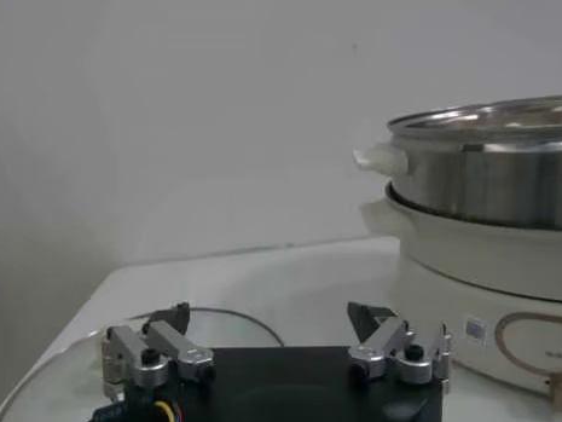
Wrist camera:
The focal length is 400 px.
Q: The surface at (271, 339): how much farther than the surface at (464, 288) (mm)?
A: 117
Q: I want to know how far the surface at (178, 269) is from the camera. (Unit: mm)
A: 671
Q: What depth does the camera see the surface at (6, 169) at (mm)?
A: 646
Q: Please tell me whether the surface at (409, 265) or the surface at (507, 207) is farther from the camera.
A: surface at (409, 265)
